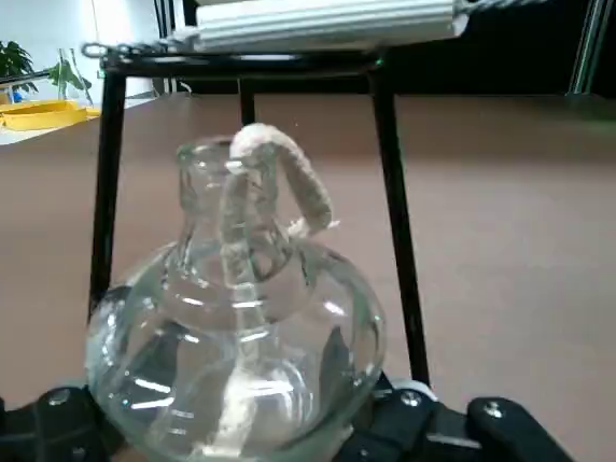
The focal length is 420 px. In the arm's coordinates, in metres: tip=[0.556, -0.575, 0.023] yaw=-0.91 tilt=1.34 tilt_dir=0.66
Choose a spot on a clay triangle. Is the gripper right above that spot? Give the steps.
Clay triangle: at (332, 14)
Spot straight below the gripper: (254, 397)
Gap right in the picture ~ 0.024 m
Gap up in the picture ~ -0.033 m (as if seen from straight overhead; perspective puts the point's pixel above the landing spot)
Picture right, in the arm's axes = (cos(yaw), sin(yaw)) = (cos(-0.91), sin(-0.91)) = (0.614, -0.790)
Picture up, in the arm's axes = (-sin(yaw), cos(yaw)) = (0.790, 0.614)
Move = gap right * picture right + gap up * picture up = 0.024 * (0.614, -0.790) + (-0.033) * (0.790, 0.614) = (-0.011, -0.039) m
Goal = tip + move = (0.556, -0.575) + (-0.011, -0.039) = (0.545, -0.614) m
Distance to move = sqrt((-0.011)**2 + (-0.039)**2) = 0.041 m
Lined up (within 0.02 m)? 0.041 >= 0.02, so no
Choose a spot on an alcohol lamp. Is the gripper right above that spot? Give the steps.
Alcohol lamp: at (234, 359)
Spot straight below the gripper: (254, 397)
Gap right in the picture ~ 0.000 m
Gap up in the picture ~ -0.044 m (as if seen from straight overhead; perspective puts the point's pixel above the landing spot)
Picture right, in the arm's axes = (cos(yaw), sin(yaw)) = (cos(-0.91), sin(-0.91)) = (0.614, -0.790)
Picture up, in the arm's axes = (-sin(yaw), cos(yaw)) = (0.790, 0.614)
Move = gap right * picture right + gap up * picture up = 0.000 * (0.614, -0.790) + (-0.044) * (0.790, 0.614) = (-0.035, -0.027) m
Goal = tip + move = (0.556, -0.575) + (-0.035, -0.027) = (0.521, -0.602) m
Distance to move = sqrt((-0.035)**2 + (-0.027)**2) = 0.044 m
Lined up (within 0.02 m)? 0.044 >= 0.02, so no
